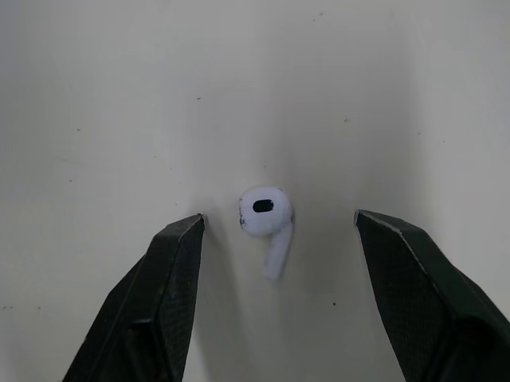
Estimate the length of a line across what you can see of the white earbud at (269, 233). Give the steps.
Actual span ≈ 1.4 cm
Opposite edges: (249, 233), (292, 233)
Apparent span = 292 - 249 = 43 px
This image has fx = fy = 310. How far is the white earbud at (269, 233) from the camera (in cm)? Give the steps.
Distance from the camera = focal length × actual span / apparent span = 310 × 1.4 / 43 = 10.1 cm
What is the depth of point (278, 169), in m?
0.101
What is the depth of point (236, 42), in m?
0.098
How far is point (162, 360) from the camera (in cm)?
6.3
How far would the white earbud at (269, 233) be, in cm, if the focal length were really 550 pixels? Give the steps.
Distance from the camera = focal length × actual span / apparent span = 550 × 1.4 / 43 = 17.9 cm
